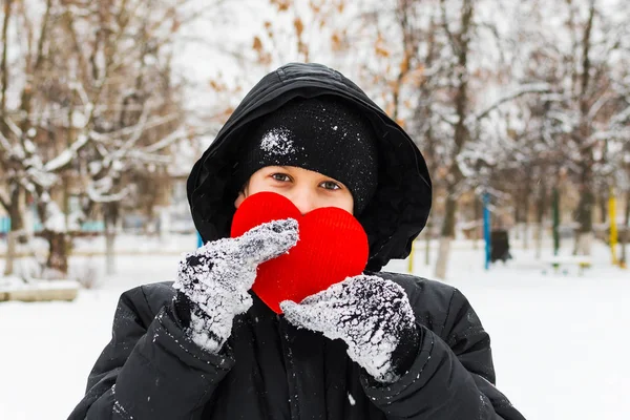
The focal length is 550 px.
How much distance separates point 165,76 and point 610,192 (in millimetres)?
13165

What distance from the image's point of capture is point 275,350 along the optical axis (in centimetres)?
129

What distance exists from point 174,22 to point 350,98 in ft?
37.3

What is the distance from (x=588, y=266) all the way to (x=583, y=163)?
2953 mm

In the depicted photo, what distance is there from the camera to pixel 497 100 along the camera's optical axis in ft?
44.6

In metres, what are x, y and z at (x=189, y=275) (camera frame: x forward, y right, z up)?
(1.07, -0.24, -0.13)

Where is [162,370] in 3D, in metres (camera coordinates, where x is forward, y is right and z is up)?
(1.09, -0.30, -0.32)

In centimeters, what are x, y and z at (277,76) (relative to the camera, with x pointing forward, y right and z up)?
(156, -11, 38)

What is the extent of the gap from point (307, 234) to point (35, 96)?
14.6 meters

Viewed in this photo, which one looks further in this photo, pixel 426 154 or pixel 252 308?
pixel 426 154

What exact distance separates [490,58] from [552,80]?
4.22 metres

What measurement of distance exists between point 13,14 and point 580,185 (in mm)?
15559

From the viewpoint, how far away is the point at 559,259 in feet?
46.8

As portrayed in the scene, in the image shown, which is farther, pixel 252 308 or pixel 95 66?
pixel 95 66

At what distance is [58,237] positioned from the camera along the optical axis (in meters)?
11.1

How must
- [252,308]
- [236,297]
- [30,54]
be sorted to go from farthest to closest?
1. [30,54]
2. [252,308]
3. [236,297]

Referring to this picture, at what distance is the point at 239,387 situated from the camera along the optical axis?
123cm

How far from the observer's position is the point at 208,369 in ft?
3.54

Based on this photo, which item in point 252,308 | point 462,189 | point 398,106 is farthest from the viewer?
point 462,189

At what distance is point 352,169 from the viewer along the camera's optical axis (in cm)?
144

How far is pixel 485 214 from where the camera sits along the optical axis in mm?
16875

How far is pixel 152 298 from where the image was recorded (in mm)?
1428

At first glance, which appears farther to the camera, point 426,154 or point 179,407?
point 426,154
